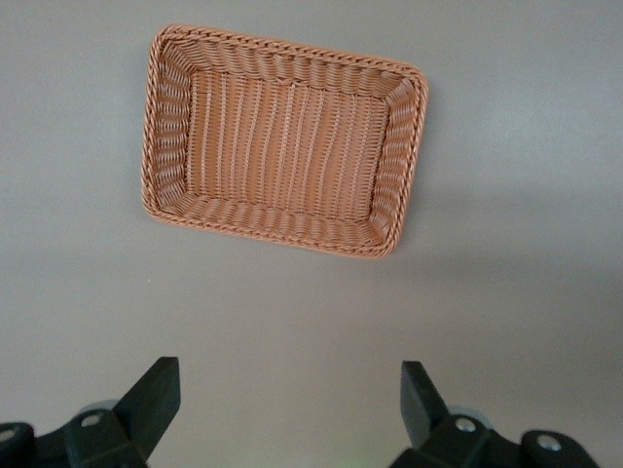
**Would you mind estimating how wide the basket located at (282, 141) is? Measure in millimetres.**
It's about 242 millimetres across.

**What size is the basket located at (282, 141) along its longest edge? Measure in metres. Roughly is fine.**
0.34 metres.

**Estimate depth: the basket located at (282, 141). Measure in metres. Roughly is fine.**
Somewhere near 0.52 metres.

